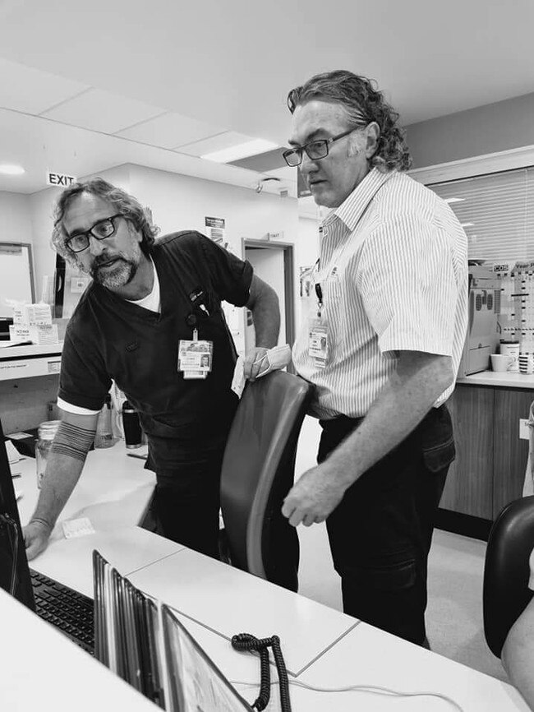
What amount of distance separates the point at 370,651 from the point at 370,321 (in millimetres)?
652

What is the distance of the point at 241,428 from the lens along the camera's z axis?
4.70 ft

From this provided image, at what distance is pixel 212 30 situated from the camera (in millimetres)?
2439

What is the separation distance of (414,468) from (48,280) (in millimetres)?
2131

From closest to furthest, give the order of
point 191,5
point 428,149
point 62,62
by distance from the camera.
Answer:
point 191,5
point 62,62
point 428,149

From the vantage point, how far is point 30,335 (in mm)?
2441

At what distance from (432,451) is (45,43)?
8.66 ft

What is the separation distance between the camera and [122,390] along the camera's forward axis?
169cm

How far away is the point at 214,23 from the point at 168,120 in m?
1.88

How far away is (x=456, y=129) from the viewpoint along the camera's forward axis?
3.54 m

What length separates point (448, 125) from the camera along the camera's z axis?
357 cm

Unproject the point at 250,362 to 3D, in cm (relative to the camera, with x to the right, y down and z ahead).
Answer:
(-5, 2, 142)

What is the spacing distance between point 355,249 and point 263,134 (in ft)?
10.3

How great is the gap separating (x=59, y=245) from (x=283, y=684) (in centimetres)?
147

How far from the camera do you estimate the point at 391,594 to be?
1.28m

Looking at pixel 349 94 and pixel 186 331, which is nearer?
pixel 349 94

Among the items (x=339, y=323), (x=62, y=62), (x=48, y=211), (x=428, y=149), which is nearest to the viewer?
(x=339, y=323)

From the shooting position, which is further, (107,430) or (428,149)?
(428,149)

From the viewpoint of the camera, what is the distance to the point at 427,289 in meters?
1.08

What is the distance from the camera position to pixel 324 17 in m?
2.36

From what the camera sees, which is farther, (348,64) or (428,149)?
(428,149)

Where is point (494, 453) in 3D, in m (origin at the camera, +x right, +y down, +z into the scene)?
(1.30, 0.55, 2.95)

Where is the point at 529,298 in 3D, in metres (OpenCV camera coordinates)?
(1.72, -0.38, 3.39)
